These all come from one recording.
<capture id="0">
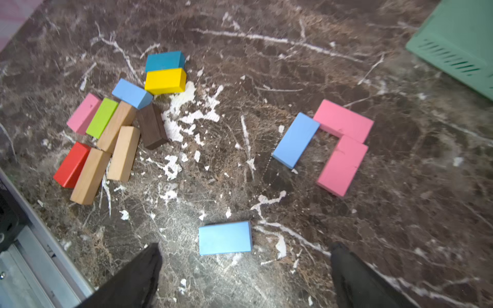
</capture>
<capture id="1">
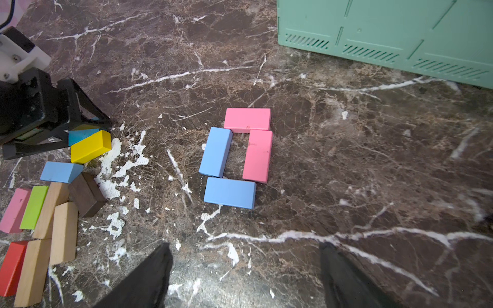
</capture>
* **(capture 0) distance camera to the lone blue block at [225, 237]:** 20 cm
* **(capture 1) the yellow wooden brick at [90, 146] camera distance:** 27 cm
